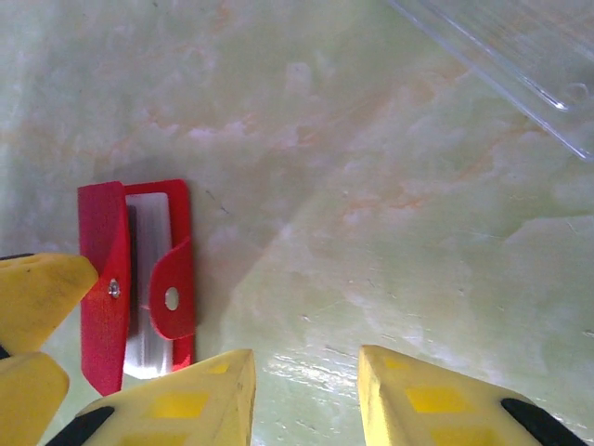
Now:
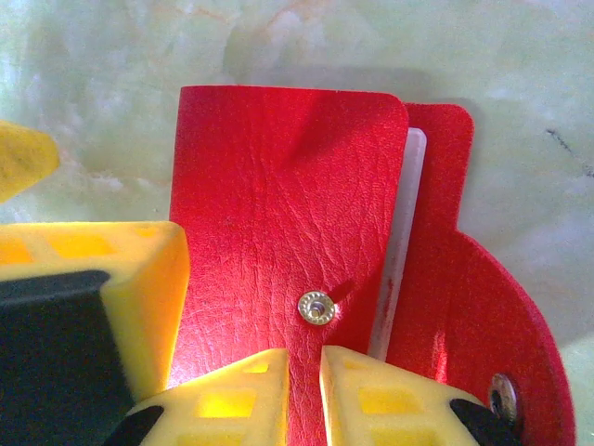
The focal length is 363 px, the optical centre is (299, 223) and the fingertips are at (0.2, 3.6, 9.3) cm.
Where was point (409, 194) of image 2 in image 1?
[161, 223]
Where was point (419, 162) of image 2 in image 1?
[163, 207]
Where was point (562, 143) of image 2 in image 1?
[212, 196]
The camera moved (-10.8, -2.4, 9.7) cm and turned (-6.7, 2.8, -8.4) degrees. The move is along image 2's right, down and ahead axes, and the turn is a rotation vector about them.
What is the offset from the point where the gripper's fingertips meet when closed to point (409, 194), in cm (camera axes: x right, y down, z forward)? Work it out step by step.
In image 1: (161, 223)
Lens distortion: small
With the camera's turn undone = (161, 223) rotated by (6.7, -2.8, 8.4) degrees = (143, 158)
Parallax in x = 143 - 409 = -266 px
Pixels from centre = 143 - 299 = -156 px
Depth = (focal length * move right - pixels from centre * move ahead) / parallax = (363 * (-10.8) - (-156) * 9.7) / (-266) = (-3920.4 - (-1513.2)) / (-266) = -2407.2 / (-266) = 9.0 cm
Right of the camera = (x - centre x) * depth / focal length = (409 - 299) * 9.0 / 363 = 2.7 cm
Down from the camera = (y - centre y) * depth / focal length = (194 - 223) * 9.0 / 363 = -0.7 cm
Offset = (right, down, depth) - fingertips = (2.7, -0.7, 9.0) - (0.2, 3.6, 9.3) = (2.5, -4.3, -0.3) cm
Between the fingers? no
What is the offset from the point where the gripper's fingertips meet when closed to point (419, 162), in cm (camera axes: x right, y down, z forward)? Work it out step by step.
In image 1: (163, 207)
Lens distortion: small
With the camera's turn undone = (163, 207) rotated by (6.7, -2.8, 8.4) degrees = (147, 142)
Parallax in x = 147 - 419 = -272 px
Pixels from centre = 147 - 299 = -152 px
Depth = (focal length * move right - pixels from centre * move ahead) / parallax = (363 * (-10.8) - (-152) * 9.7) / (-272) = (-3920.4 - (-1474.4)) / (-272) = -2446 / (-272) = 9.0 cm
Right of the camera = (x - centre x) * depth / focal length = (419 - 299) * 9.0 / 363 = 3.0 cm
Down from the camera = (y - centre y) * depth / focal length = (162 - 223) * 9.0 / 363 = -1.5 cm
Offset = (right, down, depth) - fingertips = (3.0, -1.5, 9.0) - (0.2, 3.6, 9.3) = (2.8, -5.1, -0.3) cm
Between the fingers? no
